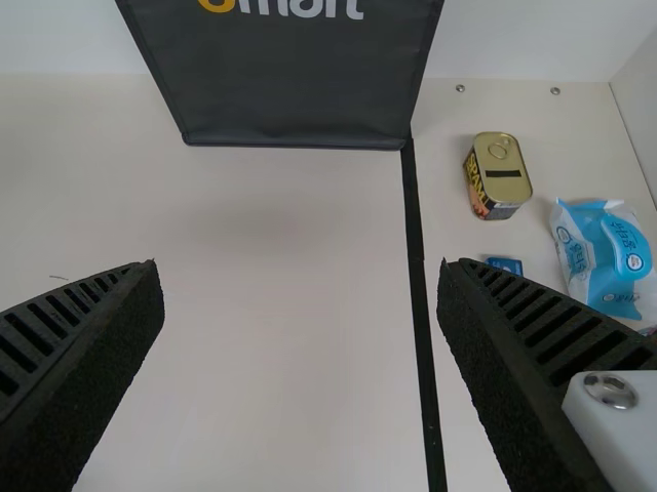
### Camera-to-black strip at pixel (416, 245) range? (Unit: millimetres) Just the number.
479

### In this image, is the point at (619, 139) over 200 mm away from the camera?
Yep

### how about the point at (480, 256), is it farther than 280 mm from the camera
Yep

